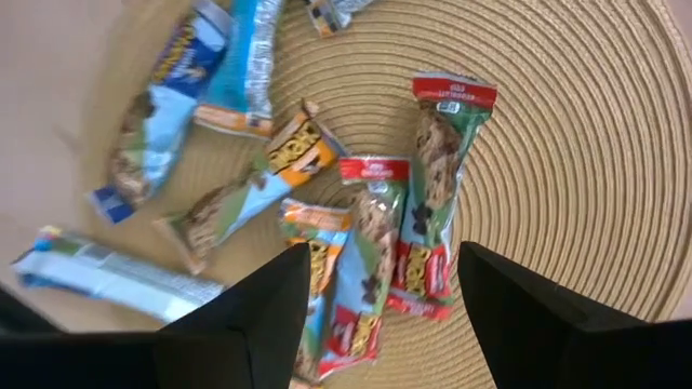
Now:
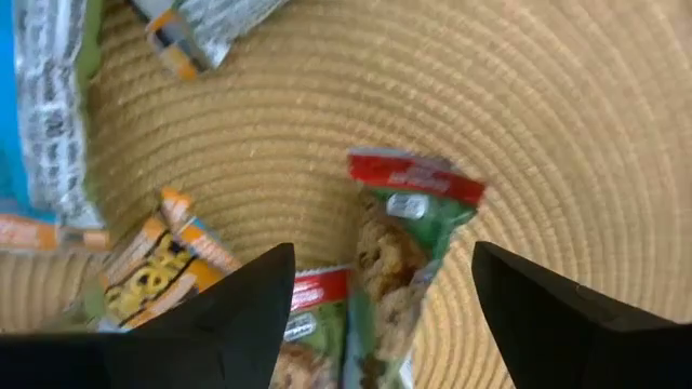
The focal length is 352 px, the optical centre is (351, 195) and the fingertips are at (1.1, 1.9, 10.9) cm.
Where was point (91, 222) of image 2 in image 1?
[266, 114]
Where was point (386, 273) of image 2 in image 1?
[434, 147]
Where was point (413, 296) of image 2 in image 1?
[453, 166]
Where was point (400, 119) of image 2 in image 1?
[448, 61]
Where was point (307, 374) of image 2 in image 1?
[382, 213]
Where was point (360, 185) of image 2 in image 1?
[420, 97]
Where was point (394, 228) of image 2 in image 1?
[440, 119]
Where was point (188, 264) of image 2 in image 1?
[316, 141]
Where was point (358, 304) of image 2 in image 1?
[415, 175]
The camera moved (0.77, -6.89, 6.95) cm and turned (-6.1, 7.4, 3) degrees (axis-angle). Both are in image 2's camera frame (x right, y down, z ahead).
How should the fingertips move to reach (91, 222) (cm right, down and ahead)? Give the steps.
Match in image 1: (266, 114)
Lens distortion: small
Corrected for the turn = (266, 114) rotated by (6.1, -7.4, -3) degrees = (207, 75)
Parallax in y = 75 - 222 = -147 px
Pixels from centre = 75 - 195 = -120 px
Depth = (focal length * move down - pixels from centre * move ahead) / parallax = (352 * (-6.89) - (-120) * 6.95) / (-147) = (-2425.28 - (-834)) / (-147) = -1591.28 / (-147) = 10.8 cm
Right of the camera ≈ -8.1 cm
Down from the camera ≈ 0.8 cm
Offset = (right, down, depth) - fingertips = (-8.1, 0.8, 10.8) - (1.1, 1.9, 10.9) = (-9.2, -1.1, -0.1) cm
Would the fingertips close on that exact spot? no
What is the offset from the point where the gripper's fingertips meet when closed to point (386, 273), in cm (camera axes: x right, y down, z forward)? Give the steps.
Match in image 1: (434, 147)
Lens distortion: small
Corrected for the turn = (434, 147) rotated by (6.1, -7.4, -3) degrees = (385, 106)
Parallax in y = 106 - 273 = -167 px
Pixels from centre = 106 - 195 = -89 px
Depth = (focal length * move down - pixels from centre * move ahead) / parallax = (352 * (-6.89) - (-89) * 6.95) / (-167) = (-2425.28 - (-618.55)) / (-167) = -1806.73 / (-167) = 10.8 cm
Right of the camera = (x - centre x) * depth / focal length = (386 - 351) * 10.8 / 352 = 1.1 cm
Down from the camera = (y - centre y) * depth / focal length = (273 - 195) * 10.8 / 352 = 2.4 cm
Offset = (right, down, depth) - fingertips = (1.1, 2.4, 10.8) - (1.1, 1.9, 10.9) = (0.0, 0.5, -0.1) cm
Would the fingertips close on that exact spot? yes
